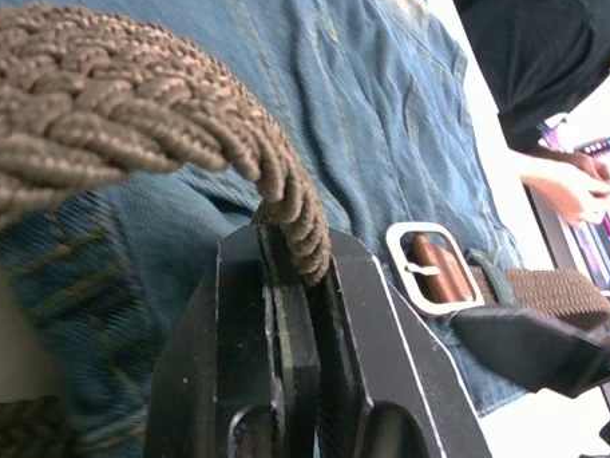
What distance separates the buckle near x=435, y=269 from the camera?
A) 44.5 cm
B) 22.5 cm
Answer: B
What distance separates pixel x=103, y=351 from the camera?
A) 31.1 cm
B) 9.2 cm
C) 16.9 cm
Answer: B
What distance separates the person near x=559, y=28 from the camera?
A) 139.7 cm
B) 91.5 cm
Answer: B
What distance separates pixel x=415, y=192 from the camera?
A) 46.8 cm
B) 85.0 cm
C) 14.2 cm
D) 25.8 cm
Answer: D
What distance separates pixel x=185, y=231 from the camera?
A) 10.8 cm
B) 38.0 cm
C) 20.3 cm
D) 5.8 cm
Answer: A
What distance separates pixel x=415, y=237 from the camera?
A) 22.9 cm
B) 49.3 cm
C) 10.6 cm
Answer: A
